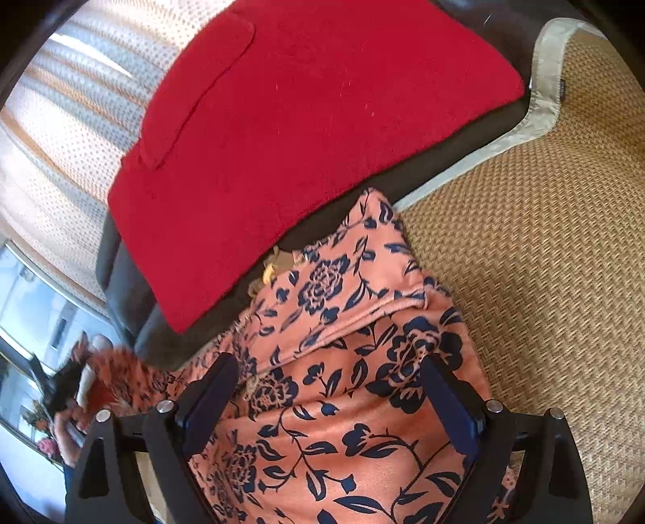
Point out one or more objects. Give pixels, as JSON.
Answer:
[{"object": "woven straw-coloured rug", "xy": [544, 262]}]

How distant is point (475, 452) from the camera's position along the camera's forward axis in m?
0.05

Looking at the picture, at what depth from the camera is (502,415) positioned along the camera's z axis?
0.06 metres

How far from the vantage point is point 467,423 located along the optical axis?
0.202 ft

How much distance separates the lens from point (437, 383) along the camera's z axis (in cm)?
9.0

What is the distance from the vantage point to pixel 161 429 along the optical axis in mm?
52

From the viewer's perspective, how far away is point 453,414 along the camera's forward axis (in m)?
0.07
